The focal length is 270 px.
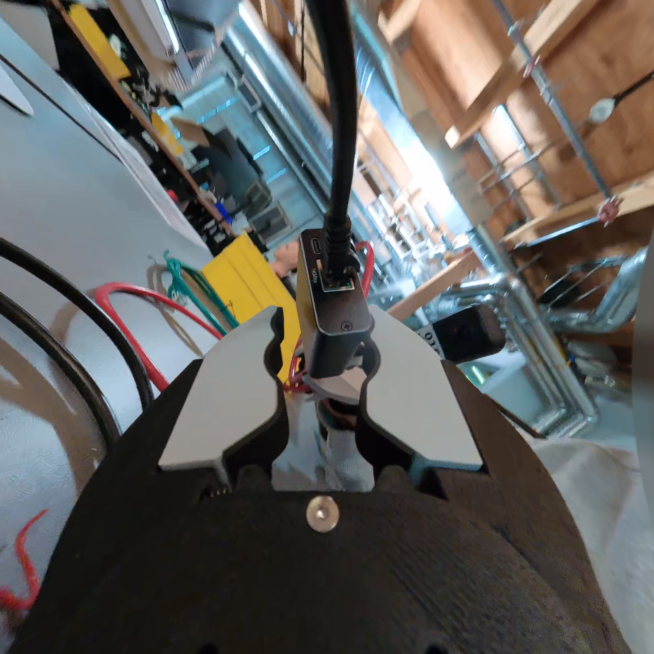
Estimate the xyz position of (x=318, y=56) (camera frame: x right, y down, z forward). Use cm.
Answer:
(-12.1, -393.1, 398.6)

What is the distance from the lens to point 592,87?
6.393 ft

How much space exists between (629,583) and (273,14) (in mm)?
6657

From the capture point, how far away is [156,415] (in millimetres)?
73

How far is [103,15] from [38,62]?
7.808 feet

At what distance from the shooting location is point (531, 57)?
165.5 centimetres

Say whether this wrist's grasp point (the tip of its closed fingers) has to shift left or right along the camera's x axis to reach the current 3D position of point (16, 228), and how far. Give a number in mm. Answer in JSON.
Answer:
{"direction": "left", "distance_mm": 167}

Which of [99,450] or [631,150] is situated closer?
[99,450]

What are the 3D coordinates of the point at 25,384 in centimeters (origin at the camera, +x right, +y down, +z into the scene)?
(-11.2, 2.1, 10.2)

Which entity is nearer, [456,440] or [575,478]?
[456,440]

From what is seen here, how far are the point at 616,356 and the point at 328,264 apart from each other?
3992 mm

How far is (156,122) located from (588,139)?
345.1 centimetres

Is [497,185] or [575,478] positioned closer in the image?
[575,478]

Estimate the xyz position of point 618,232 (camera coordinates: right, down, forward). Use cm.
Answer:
(251.0, -81.0, 236.1)

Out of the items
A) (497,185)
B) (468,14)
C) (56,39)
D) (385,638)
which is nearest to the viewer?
(385,638)

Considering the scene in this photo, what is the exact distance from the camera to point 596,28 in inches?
69.89

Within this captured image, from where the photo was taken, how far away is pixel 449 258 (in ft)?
13.130

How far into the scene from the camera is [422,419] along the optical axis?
0.236ft

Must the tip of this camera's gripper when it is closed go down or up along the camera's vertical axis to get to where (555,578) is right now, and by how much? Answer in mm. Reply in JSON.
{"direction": "down", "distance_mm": 51}

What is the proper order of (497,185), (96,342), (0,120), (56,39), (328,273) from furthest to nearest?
(497,185) > (56,39) > (0,120) > (96,342) > (328,273)

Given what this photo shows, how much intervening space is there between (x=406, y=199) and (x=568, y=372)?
3024 millimetres

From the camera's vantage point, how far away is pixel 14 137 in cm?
20.7

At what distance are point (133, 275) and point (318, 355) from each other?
0.672 ft

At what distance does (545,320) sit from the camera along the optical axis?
246.1cm

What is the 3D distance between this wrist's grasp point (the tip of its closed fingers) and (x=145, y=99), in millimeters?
3405

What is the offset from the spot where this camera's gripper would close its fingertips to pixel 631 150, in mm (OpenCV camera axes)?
(2200, -1267, 1835)

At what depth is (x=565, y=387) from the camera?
103.00 inches
